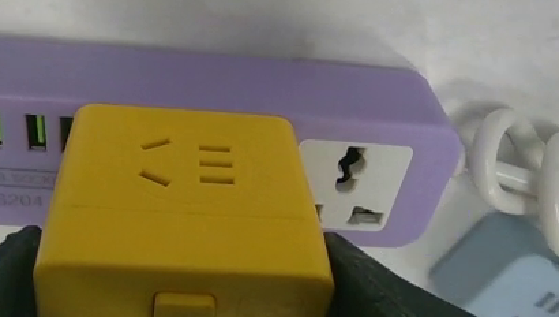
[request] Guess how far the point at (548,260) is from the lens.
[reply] Approximately 0.220 m.
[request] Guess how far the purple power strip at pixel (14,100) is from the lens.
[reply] Approximately 0.146 m.
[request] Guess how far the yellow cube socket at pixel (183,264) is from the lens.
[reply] Approximately 0.106 m.
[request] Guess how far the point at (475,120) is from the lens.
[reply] Approximately 0.217 m.
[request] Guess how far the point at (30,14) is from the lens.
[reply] Approximately 0.172 m.
